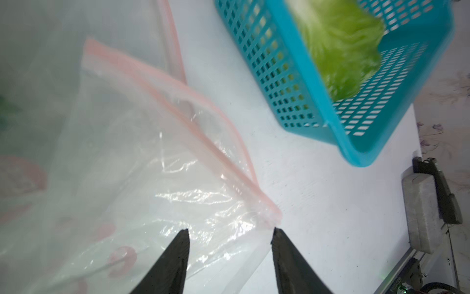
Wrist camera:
### In 3D, how far are the fingertips from the basket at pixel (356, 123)?
Roughly 7.6 inches.

### What translation of the gripper, in its own frame, lands the fingertips on the bagged cabbage?
Right: 4.4 inches, up: 4.2 inches, forward: 5.3 inches.

